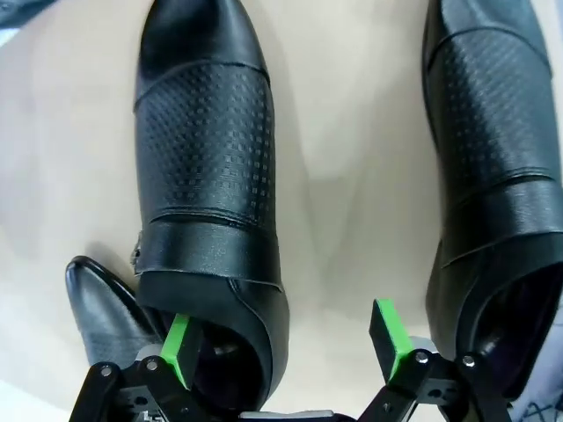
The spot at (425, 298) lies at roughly 226 mm from the camera.
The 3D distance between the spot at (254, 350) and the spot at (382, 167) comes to 131 mm.
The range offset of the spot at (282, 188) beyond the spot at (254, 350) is 74 mm.
